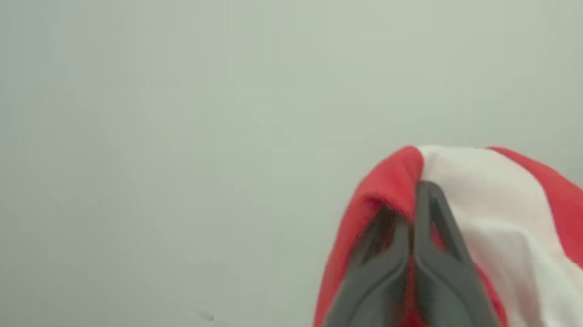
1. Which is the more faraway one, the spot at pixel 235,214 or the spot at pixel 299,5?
spot at pixel 235,214
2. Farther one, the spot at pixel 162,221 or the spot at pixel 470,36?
spot at pixel 162,221
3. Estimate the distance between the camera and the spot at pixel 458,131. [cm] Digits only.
68.7
